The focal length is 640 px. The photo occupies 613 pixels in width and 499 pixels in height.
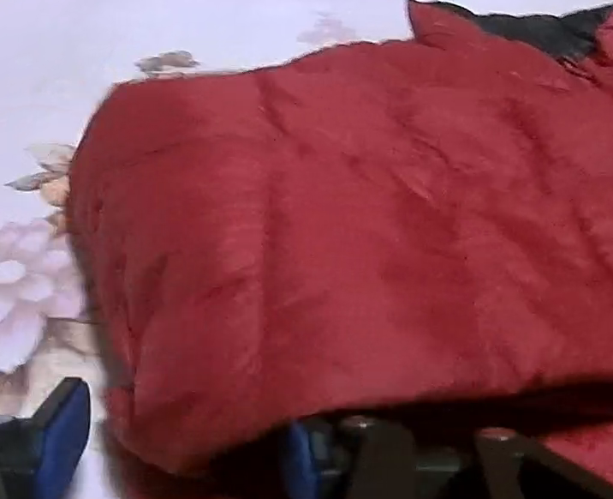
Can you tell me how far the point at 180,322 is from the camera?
141 mm

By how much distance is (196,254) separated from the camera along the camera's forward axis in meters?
0.15

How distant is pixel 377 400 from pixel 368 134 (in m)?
0.11

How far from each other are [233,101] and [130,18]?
0.865 ft

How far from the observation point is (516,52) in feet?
1.13

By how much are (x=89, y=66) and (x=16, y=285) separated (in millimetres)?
191

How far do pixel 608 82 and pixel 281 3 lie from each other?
23.8 cm

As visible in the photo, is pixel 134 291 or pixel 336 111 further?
pixel 336 111

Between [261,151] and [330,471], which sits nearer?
[330,471]

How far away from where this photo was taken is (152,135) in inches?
7.33

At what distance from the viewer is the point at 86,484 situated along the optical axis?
16.3 cm

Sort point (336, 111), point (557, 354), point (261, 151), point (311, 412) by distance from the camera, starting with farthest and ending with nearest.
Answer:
point (336, 111) → point (261, 151) → point (557, 354) → point (311, 412)

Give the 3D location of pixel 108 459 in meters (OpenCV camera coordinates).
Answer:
(-0.055, 0.060, 0.168)

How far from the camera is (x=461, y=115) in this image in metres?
0.24

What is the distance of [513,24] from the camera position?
390mm

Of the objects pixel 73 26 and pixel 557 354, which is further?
pixel 73 26

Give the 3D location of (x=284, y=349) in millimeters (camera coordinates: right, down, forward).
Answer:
(-4, 21, 132)

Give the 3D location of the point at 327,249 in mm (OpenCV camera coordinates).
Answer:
(5, 0, 152)

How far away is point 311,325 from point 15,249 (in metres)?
0.16

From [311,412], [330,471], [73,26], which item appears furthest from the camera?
[73,26]

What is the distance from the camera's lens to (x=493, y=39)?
355mm

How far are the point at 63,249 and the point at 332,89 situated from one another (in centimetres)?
12.1

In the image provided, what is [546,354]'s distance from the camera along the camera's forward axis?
14.5cm
